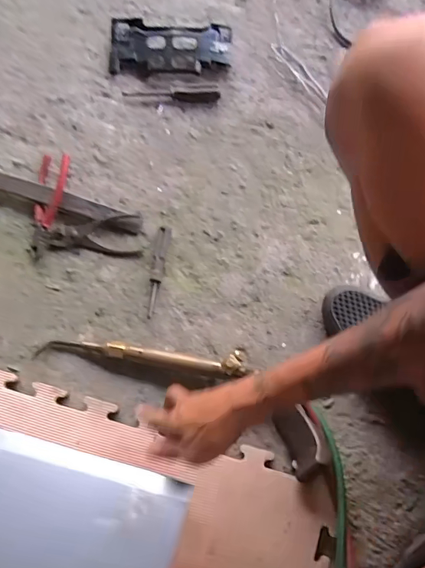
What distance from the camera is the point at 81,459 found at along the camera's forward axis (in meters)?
0.429

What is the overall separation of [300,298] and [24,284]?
437mm

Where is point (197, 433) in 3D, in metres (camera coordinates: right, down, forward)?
(-0.012, 0.141, 0.377)

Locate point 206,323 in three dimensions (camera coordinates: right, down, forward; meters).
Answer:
(-0.005, 0.072, 0.674)

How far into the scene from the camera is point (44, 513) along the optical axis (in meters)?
0.402

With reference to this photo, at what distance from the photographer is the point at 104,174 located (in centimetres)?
78.4

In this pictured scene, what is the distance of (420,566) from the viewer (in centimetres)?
45.3

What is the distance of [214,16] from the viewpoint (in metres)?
0.863

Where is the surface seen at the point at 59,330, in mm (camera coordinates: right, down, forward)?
(-233, 84, 695)

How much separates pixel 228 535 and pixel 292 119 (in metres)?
0.677

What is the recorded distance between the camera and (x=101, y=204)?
751 mm

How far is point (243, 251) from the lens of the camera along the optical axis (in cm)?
71.3

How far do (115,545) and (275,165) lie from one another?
0.614 m

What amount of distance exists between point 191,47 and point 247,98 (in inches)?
4.91

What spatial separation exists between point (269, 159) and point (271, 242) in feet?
0.484

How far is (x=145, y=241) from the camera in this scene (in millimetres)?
732

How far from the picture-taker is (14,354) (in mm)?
686
